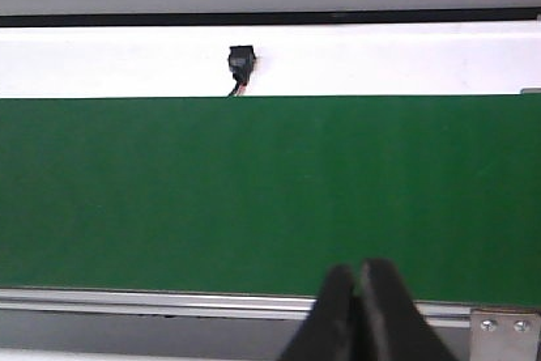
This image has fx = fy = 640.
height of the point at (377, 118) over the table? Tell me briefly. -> Measured up from the table, the point at (377, 118) is at 0.069 metres.
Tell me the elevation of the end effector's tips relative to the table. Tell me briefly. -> The fingertips are 0.240 metres off the table.
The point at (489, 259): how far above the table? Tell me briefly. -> The point at (489, 259) is 0.069 metres above the table.
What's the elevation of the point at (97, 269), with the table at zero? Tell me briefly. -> Measured up from the table, the point at (97, 269) is at 0.069 metres.
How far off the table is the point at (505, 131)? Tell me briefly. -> Relative to the table, the height of the point at (505, 131) is 0.069 metres.
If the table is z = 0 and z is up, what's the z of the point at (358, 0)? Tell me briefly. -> Relative to the table, the height of the point at (358, 0) is 0.020 metres.
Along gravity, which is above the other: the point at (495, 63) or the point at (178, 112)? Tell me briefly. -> Of the point at (495, 63) and the point at (178, 112), the point at (178, 112) is higher.
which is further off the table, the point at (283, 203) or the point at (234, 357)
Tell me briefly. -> Of the point at (283, 203) and the point at (234, 357), the point at (283, 203) is higher.
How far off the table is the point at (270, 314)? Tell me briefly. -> The point at (270, 314) is 0.056 metres above the table.
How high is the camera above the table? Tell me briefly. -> The camera is 0.345 metres above the table.
